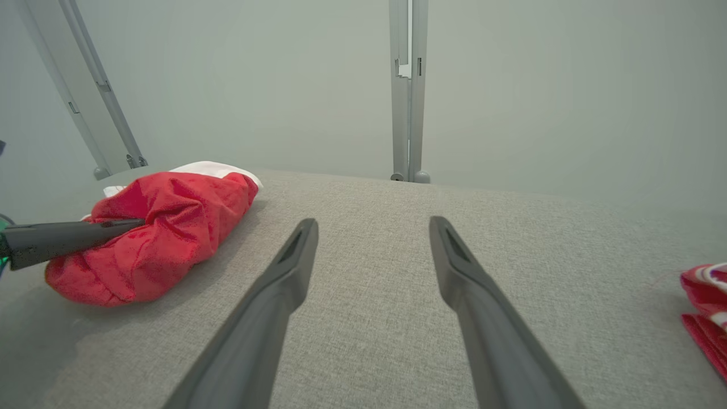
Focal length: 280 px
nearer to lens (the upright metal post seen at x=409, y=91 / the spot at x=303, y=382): The spot at x=303, y=382
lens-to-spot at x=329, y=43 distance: 0.625 metres
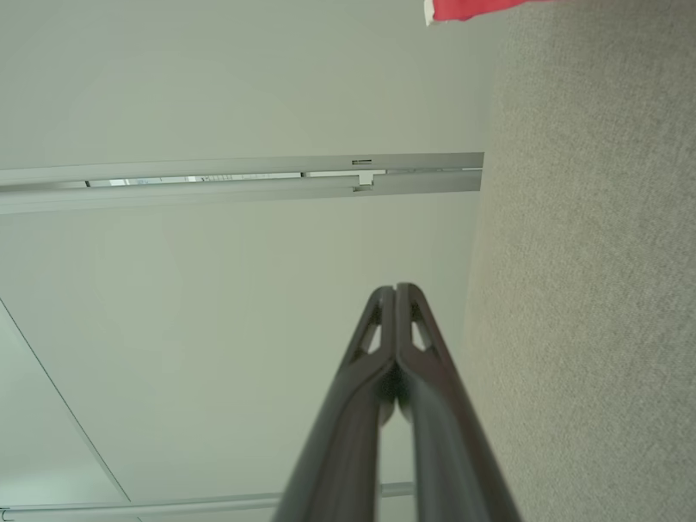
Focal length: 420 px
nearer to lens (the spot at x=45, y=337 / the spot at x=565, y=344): The spot at x=565, y=344
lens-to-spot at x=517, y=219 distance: 0.312 metres
